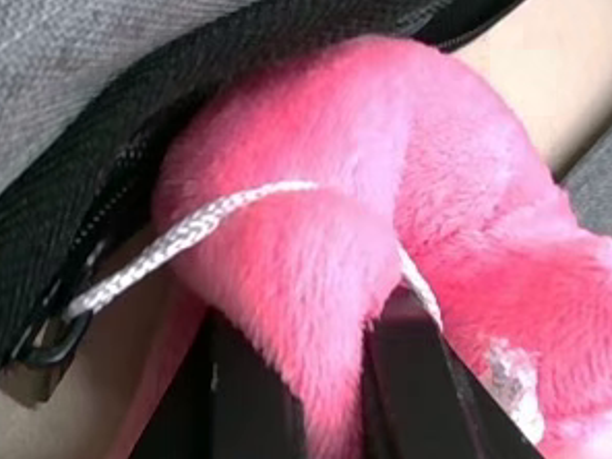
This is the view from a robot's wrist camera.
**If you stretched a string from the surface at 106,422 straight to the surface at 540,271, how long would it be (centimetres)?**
5.7 cm

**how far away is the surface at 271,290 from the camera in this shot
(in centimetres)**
7.2 cm

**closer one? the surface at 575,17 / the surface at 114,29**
The surface at 114,29

